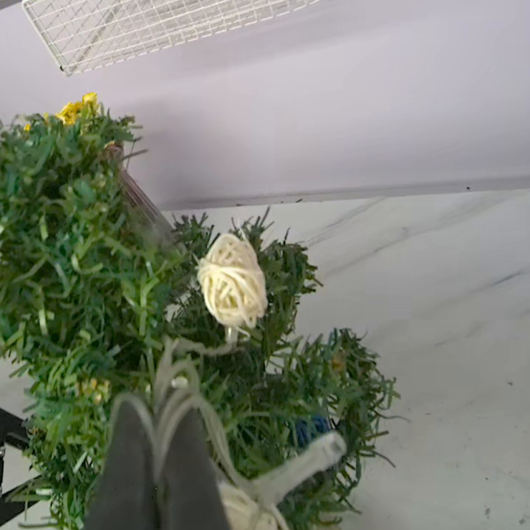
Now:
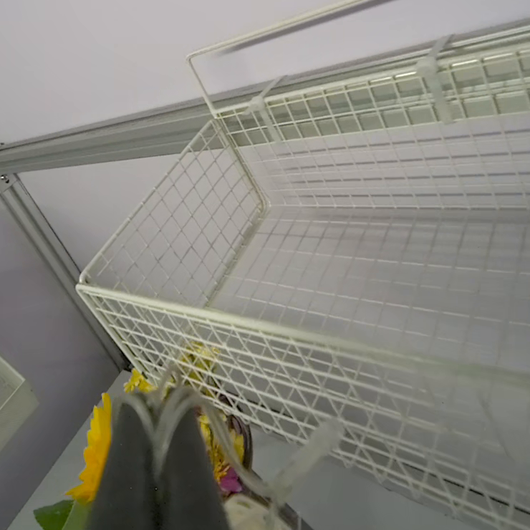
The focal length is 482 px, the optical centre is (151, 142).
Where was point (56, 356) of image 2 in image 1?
out of view
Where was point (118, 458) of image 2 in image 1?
on the gripper
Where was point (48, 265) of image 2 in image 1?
out of view
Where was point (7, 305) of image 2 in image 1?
out of view
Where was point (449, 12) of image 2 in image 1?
out of view
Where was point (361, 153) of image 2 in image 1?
out of view
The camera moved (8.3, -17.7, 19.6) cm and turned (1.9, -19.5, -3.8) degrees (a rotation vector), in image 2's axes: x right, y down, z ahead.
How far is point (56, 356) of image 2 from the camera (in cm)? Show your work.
Match in image 1: out of view, so can't triangulate
Depth by eye ≈ 77.9 cm
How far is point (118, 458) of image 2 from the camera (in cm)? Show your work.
Match in image 1: it moves with the camera, so can't triangulate
Depth by eye ≈ 7.6 cm
